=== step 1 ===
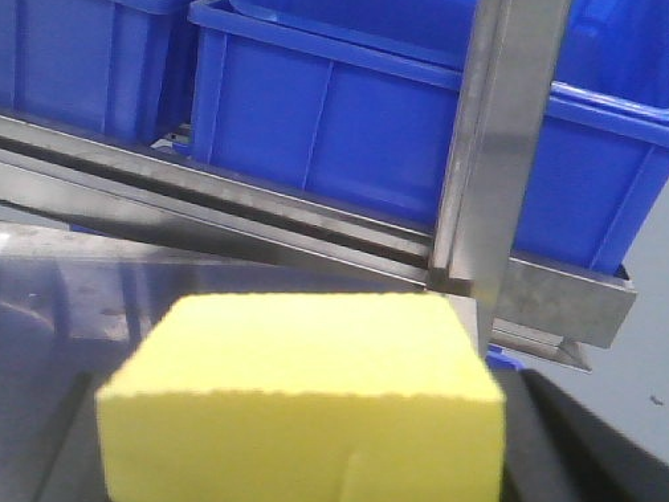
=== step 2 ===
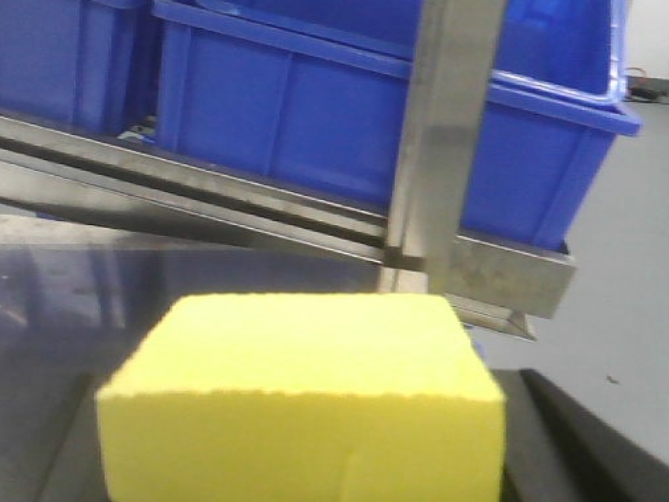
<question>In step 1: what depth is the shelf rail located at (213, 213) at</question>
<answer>24.6 inches</answer>
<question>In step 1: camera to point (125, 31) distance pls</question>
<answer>24.0 inches</answer>
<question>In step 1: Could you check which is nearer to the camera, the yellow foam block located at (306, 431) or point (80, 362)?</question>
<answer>the yellow foam block located at (306, 431)</answer>
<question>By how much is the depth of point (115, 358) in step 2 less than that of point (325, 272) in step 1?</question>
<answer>6.2 inches</answer>
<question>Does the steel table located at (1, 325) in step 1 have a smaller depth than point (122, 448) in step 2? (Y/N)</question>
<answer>N</answer>
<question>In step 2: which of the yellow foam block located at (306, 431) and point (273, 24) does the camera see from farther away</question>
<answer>point (273, 24)</answer>
